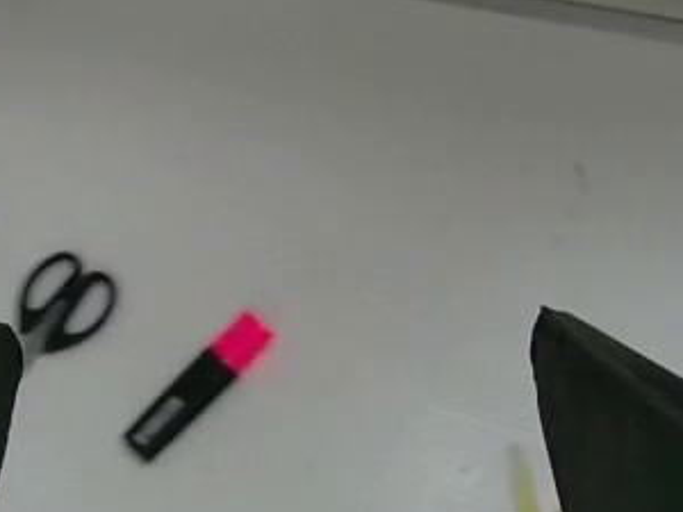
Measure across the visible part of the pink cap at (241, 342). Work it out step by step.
True size ≈ 3.2 cm
Edge pixels: (224, 360), (263, 321)
Size in pixels = √((263 - 224)² + (360 - 321)²) = 55 px
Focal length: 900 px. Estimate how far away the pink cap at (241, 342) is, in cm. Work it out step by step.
Distance from the camera = focal length × true size / size in pixels = 900 × 3.2 / 55 = 52.4 cm
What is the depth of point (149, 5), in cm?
69.4
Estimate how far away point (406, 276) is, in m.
0.558
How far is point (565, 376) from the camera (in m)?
0.131
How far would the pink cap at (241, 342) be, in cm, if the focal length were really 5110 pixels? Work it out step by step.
Distance from the camera = focal length × true size / size in pixels = 5110 × 3.2 / 55 = 297.3 cm
